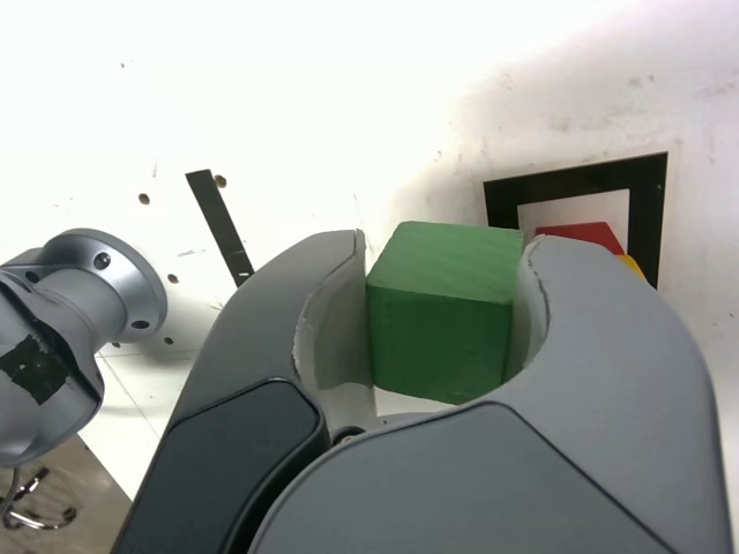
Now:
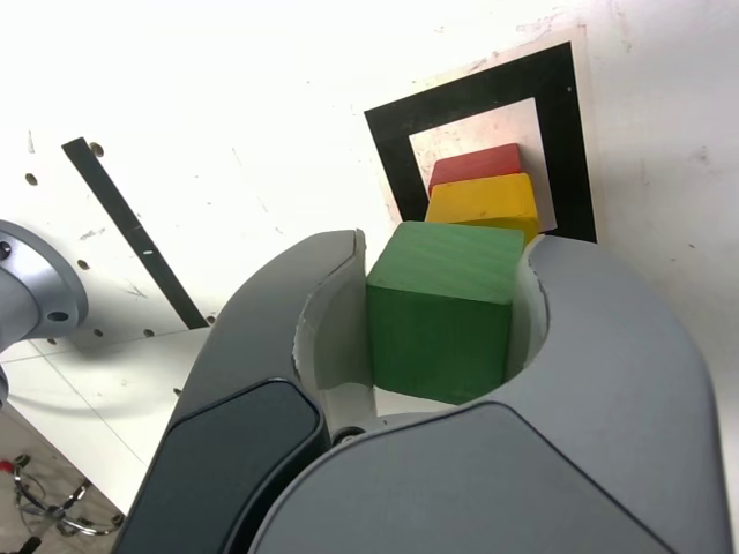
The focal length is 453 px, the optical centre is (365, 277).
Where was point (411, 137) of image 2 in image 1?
[519, 207]
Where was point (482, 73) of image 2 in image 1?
[591, 165]
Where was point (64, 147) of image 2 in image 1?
[187, 175]
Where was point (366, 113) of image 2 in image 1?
[485, 183]
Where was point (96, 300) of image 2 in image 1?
[176, 311]
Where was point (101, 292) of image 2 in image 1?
[183, 305]
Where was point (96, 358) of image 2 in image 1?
[161, 363]
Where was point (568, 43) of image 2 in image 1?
[666, 152]
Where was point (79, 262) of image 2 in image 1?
[169, 276]
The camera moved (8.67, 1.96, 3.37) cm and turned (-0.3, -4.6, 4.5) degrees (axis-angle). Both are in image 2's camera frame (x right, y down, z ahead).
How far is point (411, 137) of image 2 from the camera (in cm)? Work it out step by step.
In image 1: (519, 207)
Lens distortion: small
Without the rotation = (519, 207) rotated by (0.3, 4.6, -4.5) degrees = (555, 189)
Parallax in x = 555 - 411 = 144 px
Pixels from centre = 555 - 365 = 190 px
Depth = (focal length × move right - pixels from centre × move ahead) / parallax = (453 × 8.67 - 190 × 3.37) / 144 = (3927.51 - 640.3) / 144 = 3287.21 / 144 = 22.8 cm
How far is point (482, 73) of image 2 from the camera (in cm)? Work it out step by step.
In image 1: (591, 165)
Lens distortion: small
Without the rotation = (591, 165) rotated by (0.3, 4.6, -4.5) degrees = (629, 138)
Parallax in x = 629 - 482 = 147 px
Pixels from centre = 629 - 365 = 264 px
Depth = (focal length × move right - pixels from centre × move ahead) / parallax = (453 × 8.67 - 264 × 3.37) / 147 = (3927.51 - 889.68) / 147 = 3037.83 / 147 = 20.7 cm
